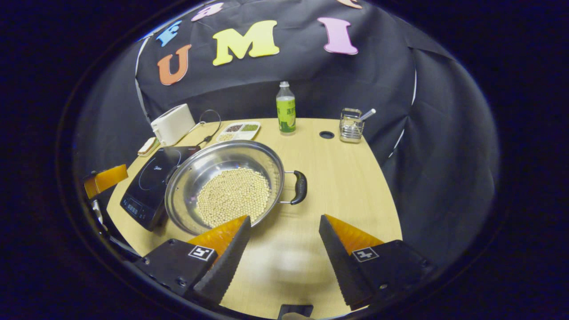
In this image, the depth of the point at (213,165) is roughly 34.4 centimetres.
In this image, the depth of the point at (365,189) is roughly 30.7 centimetres.
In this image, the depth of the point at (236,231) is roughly 10.7 centimetres.
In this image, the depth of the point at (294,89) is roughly 60.9 centimetres.
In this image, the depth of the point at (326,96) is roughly 61.7 centimetres.
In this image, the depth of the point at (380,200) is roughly 27.6 centimetres.
